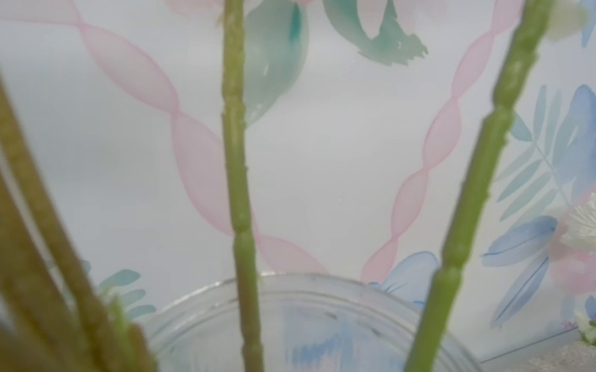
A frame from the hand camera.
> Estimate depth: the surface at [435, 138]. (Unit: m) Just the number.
0.291
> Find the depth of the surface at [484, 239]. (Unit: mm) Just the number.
332
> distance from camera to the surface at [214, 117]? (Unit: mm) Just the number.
230
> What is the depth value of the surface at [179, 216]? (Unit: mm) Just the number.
235
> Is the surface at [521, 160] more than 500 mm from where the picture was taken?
nope
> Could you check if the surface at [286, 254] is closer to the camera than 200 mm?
nope
